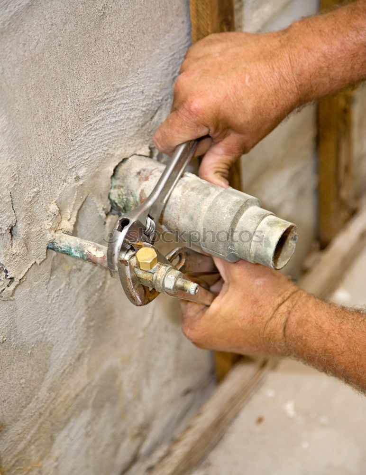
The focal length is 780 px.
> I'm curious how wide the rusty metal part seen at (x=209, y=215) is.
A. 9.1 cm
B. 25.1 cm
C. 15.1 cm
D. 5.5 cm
D
